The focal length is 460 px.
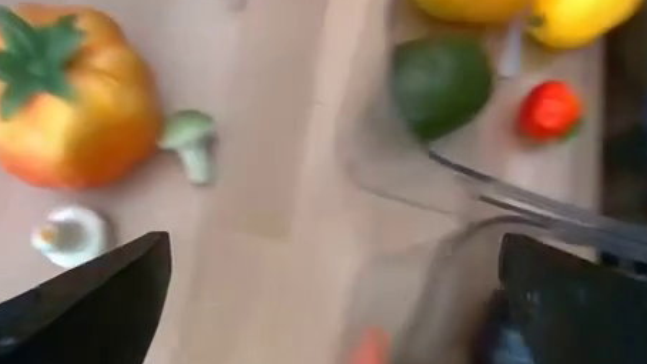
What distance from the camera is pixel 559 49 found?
30.2 cm

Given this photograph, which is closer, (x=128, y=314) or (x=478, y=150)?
(x=128, y=314)

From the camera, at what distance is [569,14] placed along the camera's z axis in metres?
0.26

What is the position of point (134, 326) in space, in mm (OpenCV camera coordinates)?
(-37, 28, 88)

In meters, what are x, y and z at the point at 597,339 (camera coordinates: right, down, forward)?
(0.045, 0.026, 0.079)

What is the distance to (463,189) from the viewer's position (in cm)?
27.2

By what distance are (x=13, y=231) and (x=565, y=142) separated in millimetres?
313

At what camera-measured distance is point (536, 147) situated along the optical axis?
0.942 ft

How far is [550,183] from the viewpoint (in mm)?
286

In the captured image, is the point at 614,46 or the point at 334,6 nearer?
the point at 334,6

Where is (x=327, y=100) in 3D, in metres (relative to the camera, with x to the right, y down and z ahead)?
(0.001, -0.046, 0.260)

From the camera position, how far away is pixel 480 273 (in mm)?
267

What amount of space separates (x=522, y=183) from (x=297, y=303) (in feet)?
0.50

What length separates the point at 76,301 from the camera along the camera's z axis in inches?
2.70

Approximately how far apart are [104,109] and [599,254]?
0.28m

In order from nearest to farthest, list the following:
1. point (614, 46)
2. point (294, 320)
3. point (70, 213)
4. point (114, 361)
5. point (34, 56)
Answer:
1. point (114, 361)
2. point (34, 56)
3. point (70, 213)
4. point (294, 320)
5. point (614, 46)

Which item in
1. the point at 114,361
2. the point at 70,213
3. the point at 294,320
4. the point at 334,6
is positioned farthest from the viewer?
the point at 334,6

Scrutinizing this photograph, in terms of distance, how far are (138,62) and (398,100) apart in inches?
4.84

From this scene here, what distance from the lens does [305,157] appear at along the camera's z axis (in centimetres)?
25.2

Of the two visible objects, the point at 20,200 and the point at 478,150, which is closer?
the point at 20,200

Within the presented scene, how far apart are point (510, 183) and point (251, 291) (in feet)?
0.54

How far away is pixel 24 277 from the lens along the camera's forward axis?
0.694 ft

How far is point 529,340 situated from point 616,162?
0.805 ft
